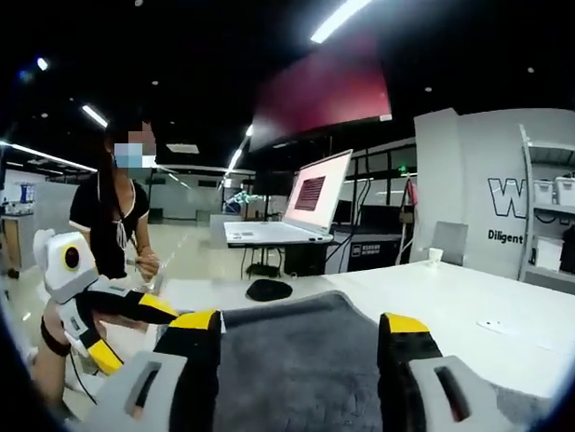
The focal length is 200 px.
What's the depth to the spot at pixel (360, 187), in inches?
166.1 in
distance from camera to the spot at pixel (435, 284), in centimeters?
47.5 cm
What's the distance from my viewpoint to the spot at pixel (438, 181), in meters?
1.952 m
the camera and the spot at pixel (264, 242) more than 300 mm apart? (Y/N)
Y
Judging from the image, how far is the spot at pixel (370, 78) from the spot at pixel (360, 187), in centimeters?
410.1 cm
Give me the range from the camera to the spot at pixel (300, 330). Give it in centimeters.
26.6 cm
